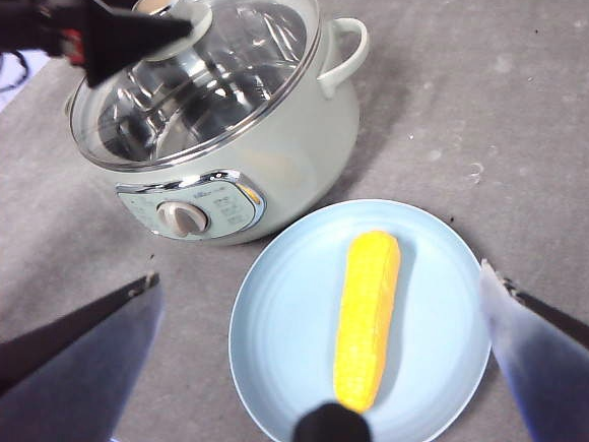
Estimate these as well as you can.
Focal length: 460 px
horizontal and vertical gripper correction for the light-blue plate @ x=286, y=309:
left: 3.1 cm; down: 15.3 cm
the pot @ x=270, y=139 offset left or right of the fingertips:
left: 4.1 cm
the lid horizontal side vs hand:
left
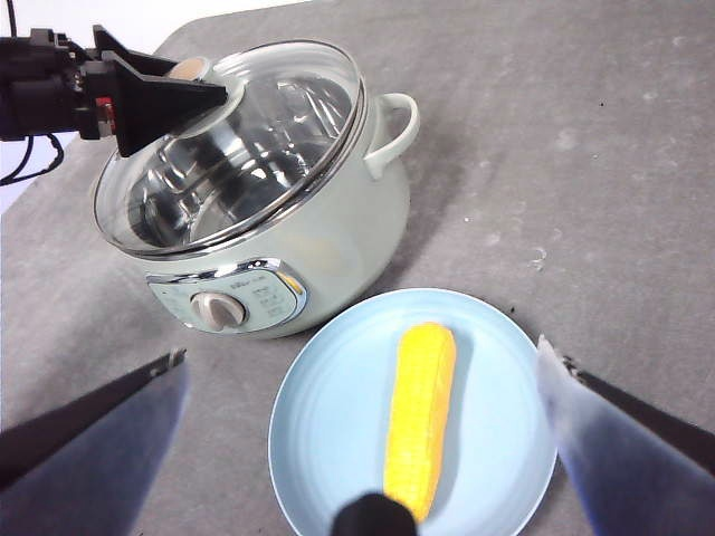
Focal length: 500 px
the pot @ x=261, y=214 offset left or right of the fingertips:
left: 6.9 cm
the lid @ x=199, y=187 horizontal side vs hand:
left
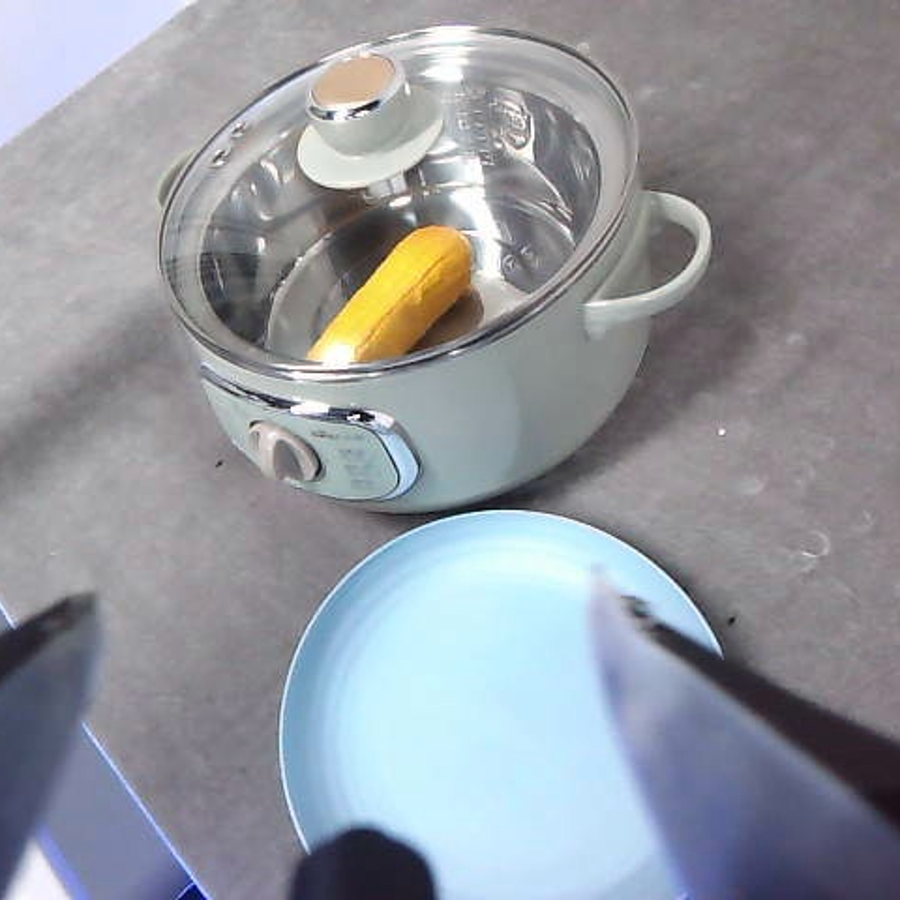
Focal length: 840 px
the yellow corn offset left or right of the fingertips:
right: 3.8 cm
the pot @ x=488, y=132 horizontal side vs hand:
right
